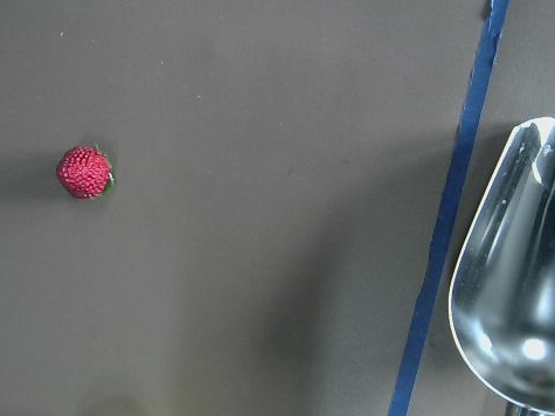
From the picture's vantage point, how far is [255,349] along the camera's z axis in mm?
333

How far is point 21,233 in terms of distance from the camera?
35.2 centimetres

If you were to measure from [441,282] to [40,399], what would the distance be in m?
0.270

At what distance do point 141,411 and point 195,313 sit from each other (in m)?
0.075

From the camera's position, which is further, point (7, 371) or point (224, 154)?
point (7, 371)

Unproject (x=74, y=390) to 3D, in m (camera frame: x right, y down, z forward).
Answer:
(-0.134, 0.121, 0.354)

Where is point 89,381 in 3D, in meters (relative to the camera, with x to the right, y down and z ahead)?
(-0.123, 0.114, 0.352)

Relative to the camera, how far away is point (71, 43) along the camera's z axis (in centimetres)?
33.6

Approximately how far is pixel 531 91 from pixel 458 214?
0.076 metres

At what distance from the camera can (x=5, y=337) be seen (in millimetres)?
359

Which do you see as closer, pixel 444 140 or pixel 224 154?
pixel 444 140

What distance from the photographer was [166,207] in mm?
335

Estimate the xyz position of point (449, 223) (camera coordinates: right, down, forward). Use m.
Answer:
(0.096, 0.009, 0.310)

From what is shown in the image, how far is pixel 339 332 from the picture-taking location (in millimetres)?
324

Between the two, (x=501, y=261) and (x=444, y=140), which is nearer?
(x=501, y=261)

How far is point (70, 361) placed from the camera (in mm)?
353

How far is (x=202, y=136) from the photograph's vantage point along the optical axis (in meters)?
0.328

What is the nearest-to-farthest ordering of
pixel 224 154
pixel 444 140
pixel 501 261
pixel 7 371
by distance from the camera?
pixel 501 261 < pixel 444 140 < pixel 224 154 < pixel 7 371

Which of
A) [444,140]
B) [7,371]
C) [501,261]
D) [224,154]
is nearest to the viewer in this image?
[501,261]

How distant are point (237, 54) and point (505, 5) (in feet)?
0.492

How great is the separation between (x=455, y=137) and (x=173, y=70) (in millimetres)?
170

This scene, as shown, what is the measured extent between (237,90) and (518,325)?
200 mm

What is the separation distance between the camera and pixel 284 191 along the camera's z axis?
0.322m
